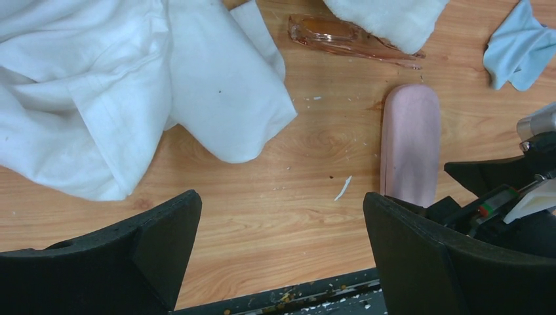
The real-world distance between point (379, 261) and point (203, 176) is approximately 7.5 inches.
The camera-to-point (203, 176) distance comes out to 10.7 inches.
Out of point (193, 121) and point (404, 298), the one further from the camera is point (193, 121).
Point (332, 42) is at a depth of 10.7 inches.
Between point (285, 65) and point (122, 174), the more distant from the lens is point (285, 65).
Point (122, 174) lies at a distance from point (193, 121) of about 2.6 inches.
